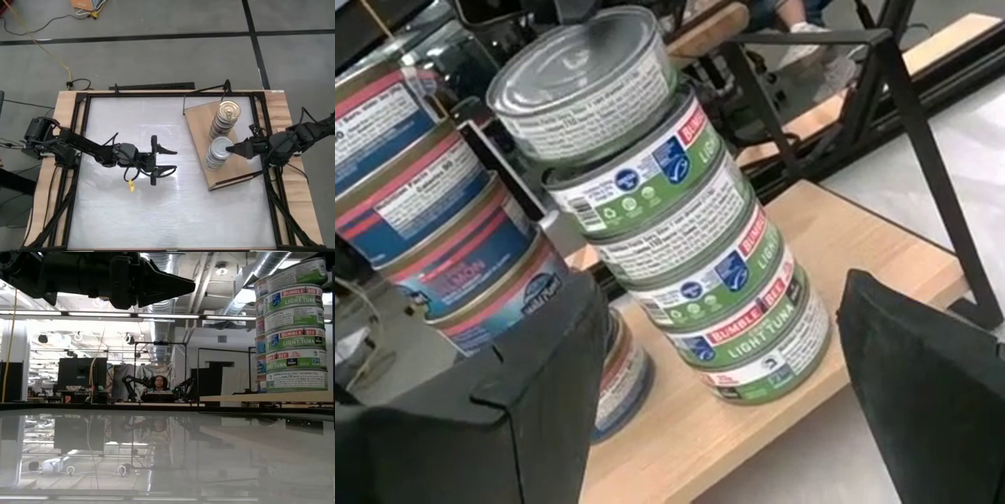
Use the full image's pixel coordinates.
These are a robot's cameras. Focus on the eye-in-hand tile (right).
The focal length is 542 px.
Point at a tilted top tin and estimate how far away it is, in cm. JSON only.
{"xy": [588, 75], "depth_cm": 22.2}
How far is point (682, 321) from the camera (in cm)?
26.2
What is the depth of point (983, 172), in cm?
40.8
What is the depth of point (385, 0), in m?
3.691
